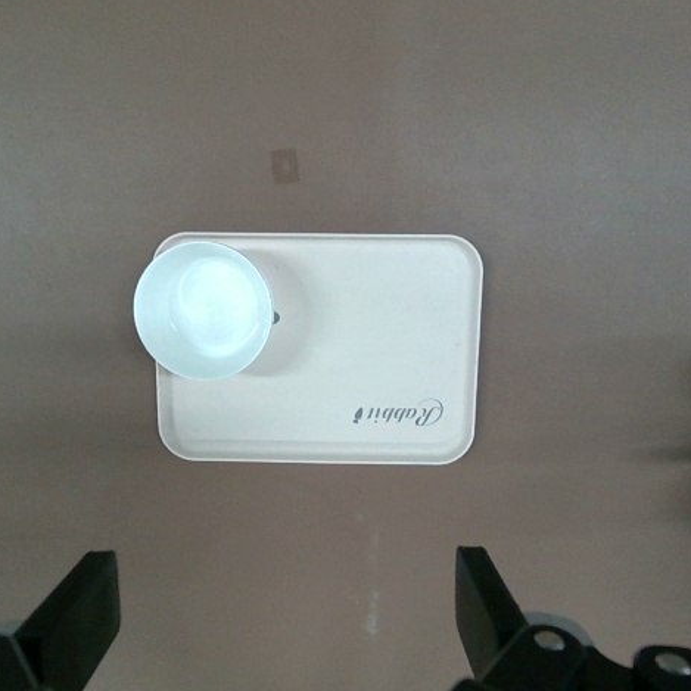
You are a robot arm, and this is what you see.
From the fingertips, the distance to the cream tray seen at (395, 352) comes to 0.393 metres.
